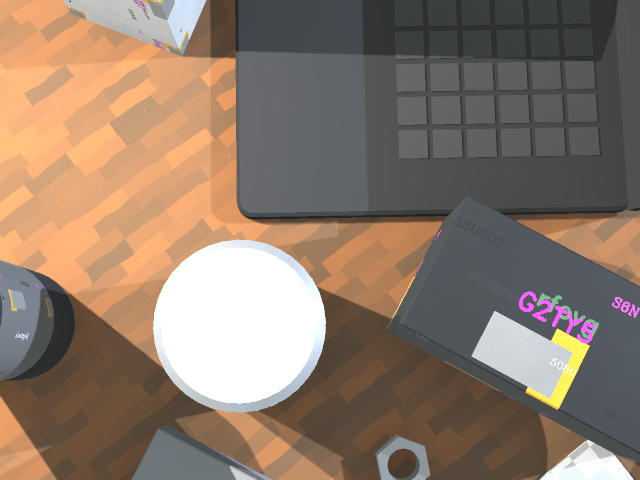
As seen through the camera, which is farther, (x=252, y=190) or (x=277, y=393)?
(x=252, y=190)

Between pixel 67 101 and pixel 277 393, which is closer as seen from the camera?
pixel 277 393

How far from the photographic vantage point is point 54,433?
472 millimetres

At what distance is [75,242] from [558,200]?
10.55 inches

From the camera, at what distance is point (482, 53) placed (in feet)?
1.61

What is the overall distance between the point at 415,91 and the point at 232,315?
0.19 metres

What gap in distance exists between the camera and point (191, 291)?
1.226 feet

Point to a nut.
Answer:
(402, 444)

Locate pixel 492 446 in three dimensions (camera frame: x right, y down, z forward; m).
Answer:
(0.093, 0.112, 0.474)

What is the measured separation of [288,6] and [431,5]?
0.08 metres

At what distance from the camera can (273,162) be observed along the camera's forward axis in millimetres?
482

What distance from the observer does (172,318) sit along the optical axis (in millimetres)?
372

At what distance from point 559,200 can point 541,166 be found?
21 millimetres

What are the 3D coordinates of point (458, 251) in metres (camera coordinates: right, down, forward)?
(0.065, 0.005, 0.410)

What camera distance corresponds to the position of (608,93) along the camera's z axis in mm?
490

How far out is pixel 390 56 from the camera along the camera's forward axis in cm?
49.1

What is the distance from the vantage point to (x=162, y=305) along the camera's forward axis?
0.37 metres

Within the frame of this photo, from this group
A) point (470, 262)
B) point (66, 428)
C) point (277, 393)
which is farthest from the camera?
point (66, 428)
